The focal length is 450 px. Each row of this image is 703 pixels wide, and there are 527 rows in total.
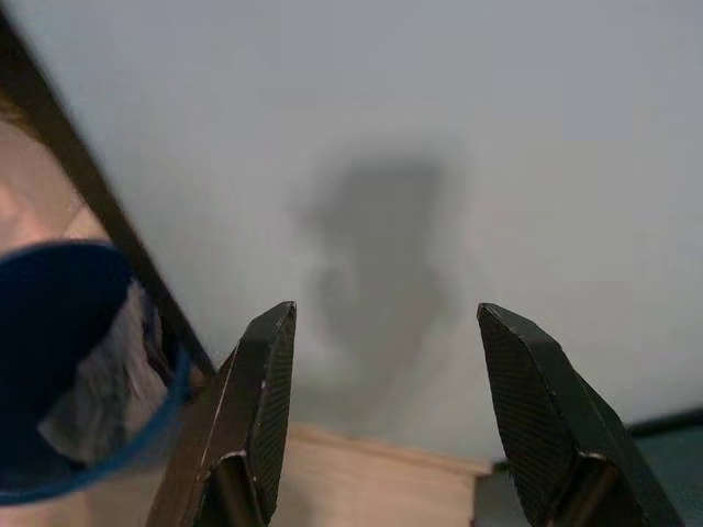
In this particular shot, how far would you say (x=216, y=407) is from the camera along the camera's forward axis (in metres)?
0.074

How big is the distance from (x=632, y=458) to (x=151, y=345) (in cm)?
56.4

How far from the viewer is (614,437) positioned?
6.9 centimetres

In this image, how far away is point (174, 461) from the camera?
6.8 cm

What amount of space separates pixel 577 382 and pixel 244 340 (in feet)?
0.204

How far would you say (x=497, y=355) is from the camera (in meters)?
0.100

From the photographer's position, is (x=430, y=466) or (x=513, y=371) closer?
(x=513, y=371)

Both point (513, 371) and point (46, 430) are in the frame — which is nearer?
point (513, 371)

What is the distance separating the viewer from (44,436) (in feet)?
2.221

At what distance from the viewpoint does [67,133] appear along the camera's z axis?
199 mm

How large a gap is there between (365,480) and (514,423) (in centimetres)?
73.4

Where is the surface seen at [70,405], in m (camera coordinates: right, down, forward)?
(-0.462, 0.239, 0.735)

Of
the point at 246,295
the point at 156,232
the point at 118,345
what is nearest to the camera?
the point at 156,232

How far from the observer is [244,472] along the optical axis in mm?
67

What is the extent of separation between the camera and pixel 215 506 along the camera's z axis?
6.5 centimetres

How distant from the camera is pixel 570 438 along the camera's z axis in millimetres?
69

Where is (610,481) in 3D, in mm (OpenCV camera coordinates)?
(38, 32, 66)

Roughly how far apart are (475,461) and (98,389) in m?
0.628

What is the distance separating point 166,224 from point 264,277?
66 millimetres

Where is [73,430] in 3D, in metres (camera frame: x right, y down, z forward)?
(-0.444, 0.272, 0.712)

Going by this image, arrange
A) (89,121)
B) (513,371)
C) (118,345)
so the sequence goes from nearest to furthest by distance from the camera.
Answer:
1. (513,371)
2. (89,121)
3. (118,345)
